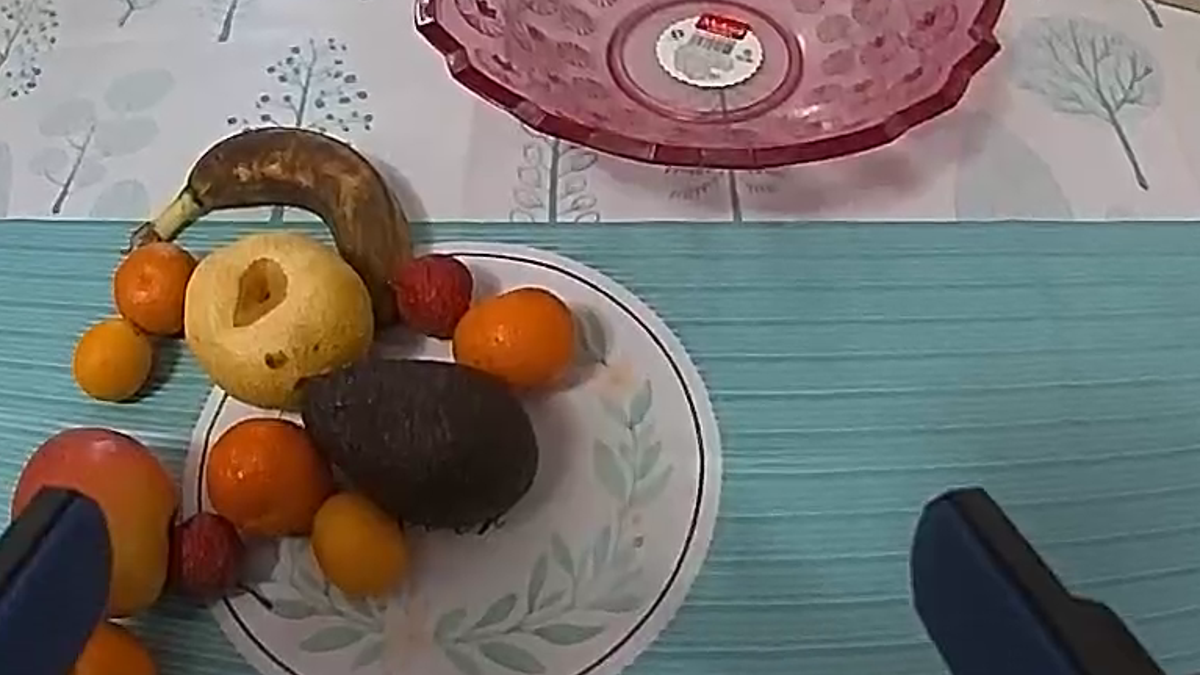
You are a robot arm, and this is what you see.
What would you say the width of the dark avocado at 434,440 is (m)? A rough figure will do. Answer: 0.06 m
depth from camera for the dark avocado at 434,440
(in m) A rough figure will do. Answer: 0.31 m
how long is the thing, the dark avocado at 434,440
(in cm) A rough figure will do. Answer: 8 cm
